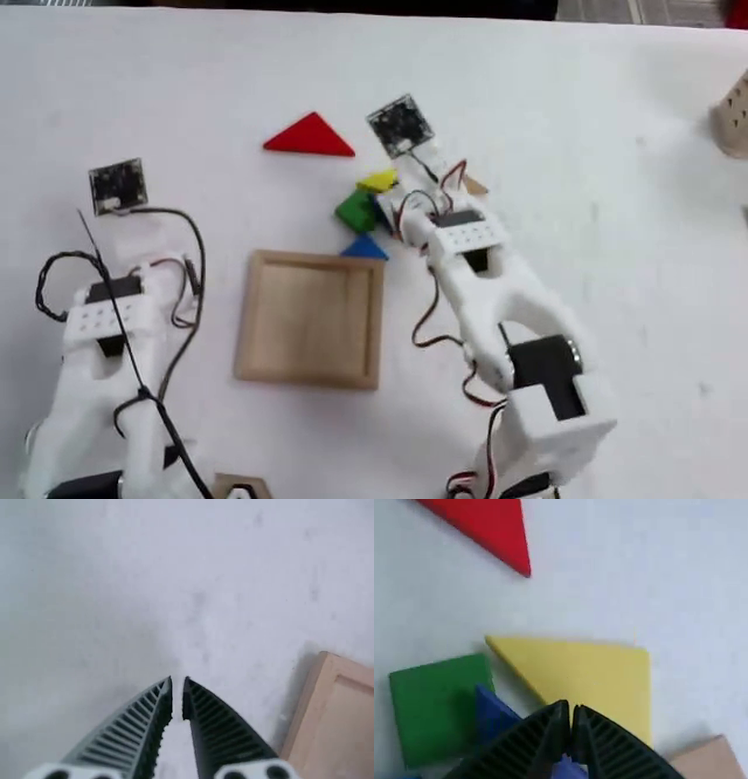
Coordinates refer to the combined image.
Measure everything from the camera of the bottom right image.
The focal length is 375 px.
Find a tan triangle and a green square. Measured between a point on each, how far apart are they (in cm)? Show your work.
Tan triangle: pixel (714, 773), depth ≈ 15.0 cm
Green square: pixel (439, 706), depth ≈ 13.8 cm
Difference in the image plane ≈ 10.8 cm
Depth difference = 15.0 - 13.8 = 1.2 cm
Total distance = √(difference in the image plane² + depth difference²) = √(10.8² + 1.2²) = 10.9 cm
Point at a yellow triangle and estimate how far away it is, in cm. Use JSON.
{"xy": [585, 676], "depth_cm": 15.2}
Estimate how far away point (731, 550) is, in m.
0.19
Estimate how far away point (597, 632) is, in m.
0.17
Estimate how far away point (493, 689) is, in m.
0.15
